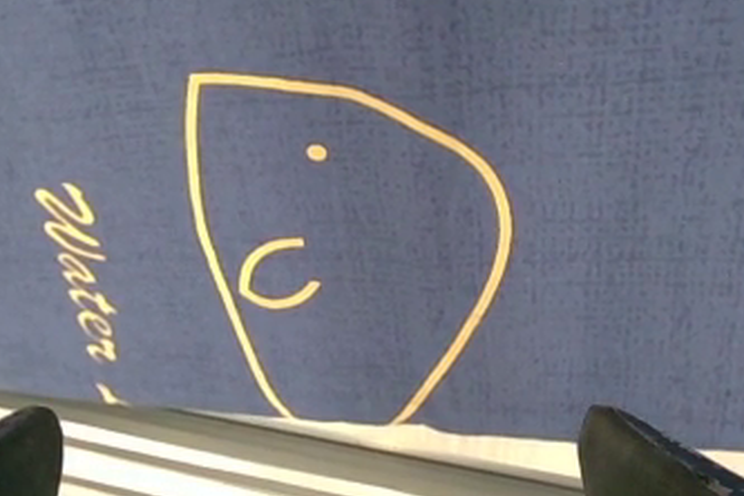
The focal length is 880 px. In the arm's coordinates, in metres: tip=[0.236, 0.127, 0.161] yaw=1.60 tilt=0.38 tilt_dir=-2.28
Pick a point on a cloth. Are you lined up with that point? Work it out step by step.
Cloth: at (445, 90)
Where the gripper would land: (458, 96)
Gap right in the image ≈ -0.004 m
Gap up in the image ≈ 0.001 m
Image right, in the arm's axes = (cos(yaw), sin(yaw)) = (cos(1.60), sin(1.60)) = (-0.029, 1.000)
Image up, in the arm's axes = (-sin(yaw), cos(yaw)) = (-1.000, -0.029)
Move = gap right × image right + gap up × image up = -0.004 × (-0.029, 1.000) + 0.001 × (-1.000, -0.029) = (-0.001, -0.004) m
New position = tip + move = (0.236, 0.127) + (-0.001, -0.004) = (0.235, 0.123) m
Distance to move = √((-0.001)² + (-0.004)²) = 0.004 m
Lined up (within 0.02 m)? 0.004 < 0.02, so yes
